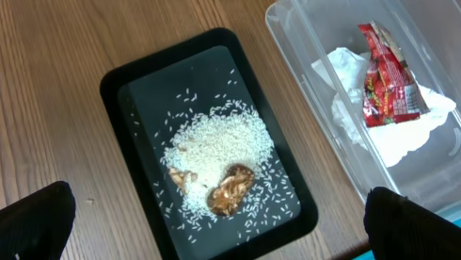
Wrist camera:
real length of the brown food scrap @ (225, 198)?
2.7 inches
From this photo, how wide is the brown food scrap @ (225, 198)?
1.3 inches
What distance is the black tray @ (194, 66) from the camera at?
16.6 inches
